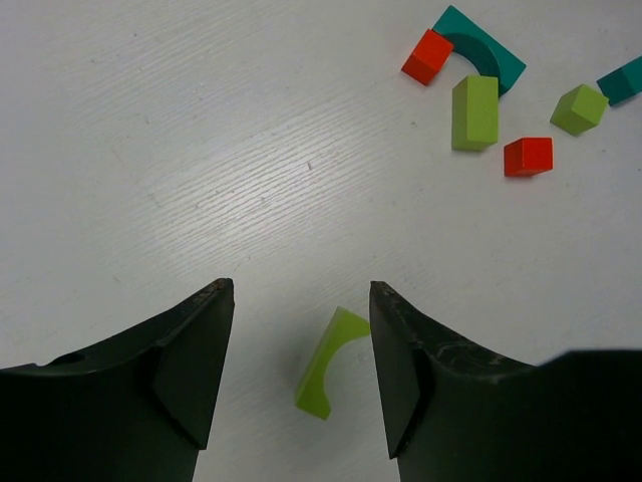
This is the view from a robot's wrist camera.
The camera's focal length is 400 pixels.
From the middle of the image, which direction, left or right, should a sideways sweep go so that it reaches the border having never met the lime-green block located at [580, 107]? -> left
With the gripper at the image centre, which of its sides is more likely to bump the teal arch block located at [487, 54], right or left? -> right
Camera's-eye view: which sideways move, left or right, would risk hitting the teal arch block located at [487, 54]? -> right
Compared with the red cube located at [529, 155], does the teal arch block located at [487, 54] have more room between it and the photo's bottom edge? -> yes
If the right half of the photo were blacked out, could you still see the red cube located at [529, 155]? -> no
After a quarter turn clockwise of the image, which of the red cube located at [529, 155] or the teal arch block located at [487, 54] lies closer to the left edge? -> the red cube
